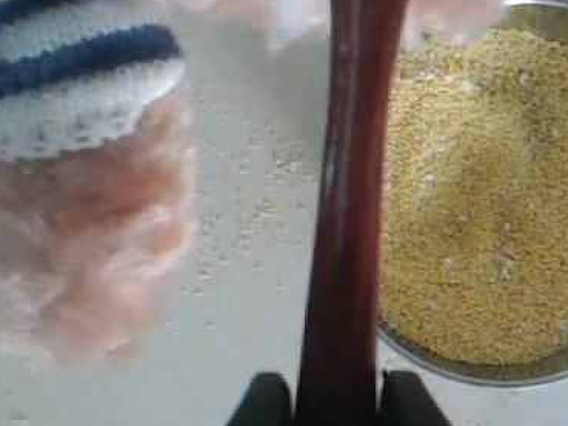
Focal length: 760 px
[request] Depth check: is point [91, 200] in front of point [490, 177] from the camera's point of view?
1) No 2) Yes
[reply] 2
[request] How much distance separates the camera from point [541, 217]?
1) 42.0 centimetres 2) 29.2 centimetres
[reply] 2
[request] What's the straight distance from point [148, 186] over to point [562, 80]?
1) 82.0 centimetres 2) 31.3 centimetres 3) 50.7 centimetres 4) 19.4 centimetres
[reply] 4
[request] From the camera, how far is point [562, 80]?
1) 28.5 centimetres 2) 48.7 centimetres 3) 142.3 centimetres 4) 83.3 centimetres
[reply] 1
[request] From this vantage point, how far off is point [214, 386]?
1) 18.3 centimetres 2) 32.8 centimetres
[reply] 2
